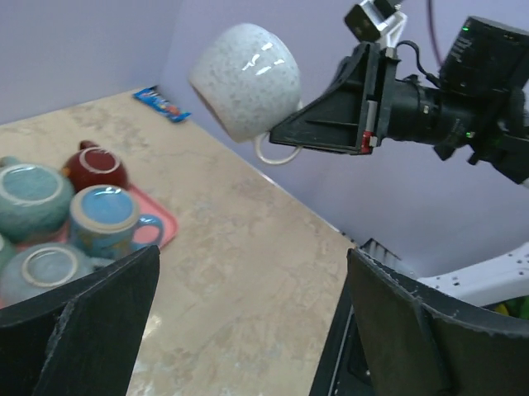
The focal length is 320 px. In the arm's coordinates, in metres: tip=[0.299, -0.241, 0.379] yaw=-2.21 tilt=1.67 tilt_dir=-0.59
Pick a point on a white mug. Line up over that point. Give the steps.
White mug: pixel (245, 77)
Going straight down, the gripper lands: below the picture
Error right in the picture ≈ -0.016 m
Error up in the picture ≈ 0.169 m
Picture right, in the arm's axes = (cos(yaw), sin(yaw)) = (cos(-2.21), sin(-2.21)) = (-0.597, -0.803)
Picture up, in the arm's axes = (-sin(yaw), cos(yaw)) = (0.803, -0.597)
Move = error right × picture right + error up × picture up = -0.016 × (-0.597, -0.803) + 0.169 × (0.803, -0.597) = (0.145, -0.088) m
Target = tip + move = (0.299, -0.241) + (0.145, -0.088) = (0.444, -0.329) m
Length of the move = √(0.145² + (-0.088)²) = 0.170 m
Already lined up (within 0.02 m)? 0.170 ≥ 0.02, so no
